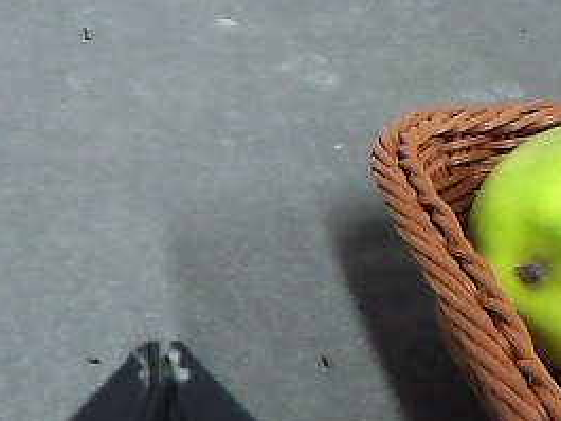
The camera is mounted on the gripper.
i need the depth for the basket @ (x=464, y=284)
Give it in mm. 247 millimeters
How far is the spot at pixel (x=20, y=417) from me, looking through this camera? Give it in mm. 279 millimeters
Could you estimate how far the spot at pixel (x=339, y=43) is from the camera? Give it in mm. 517 millimeters
